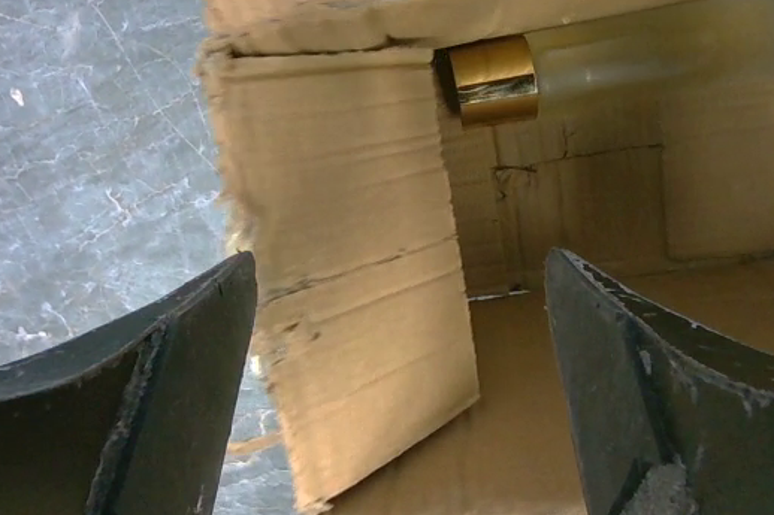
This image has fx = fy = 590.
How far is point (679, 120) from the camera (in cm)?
30.8
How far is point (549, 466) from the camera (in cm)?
18.6
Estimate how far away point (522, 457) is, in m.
0.191
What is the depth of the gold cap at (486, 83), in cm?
26.6
